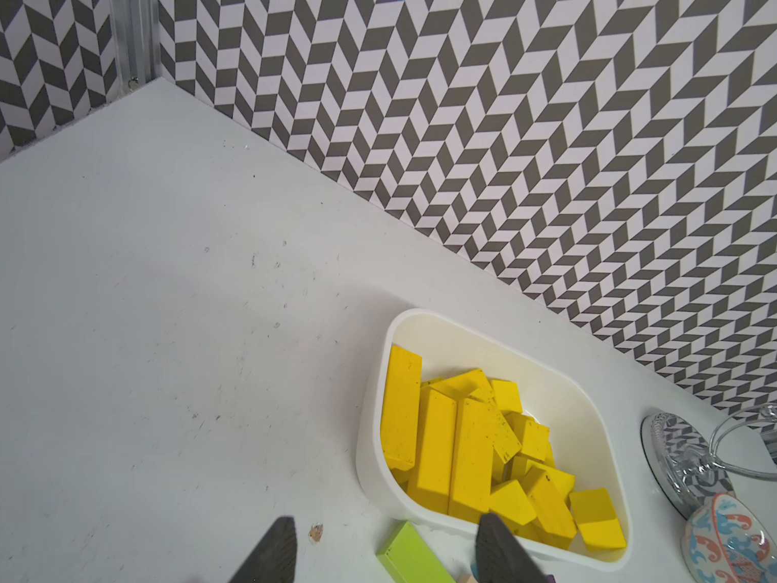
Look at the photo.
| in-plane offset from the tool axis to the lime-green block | 36 mm to the right, 172 mm down |
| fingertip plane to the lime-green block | 85 mm |
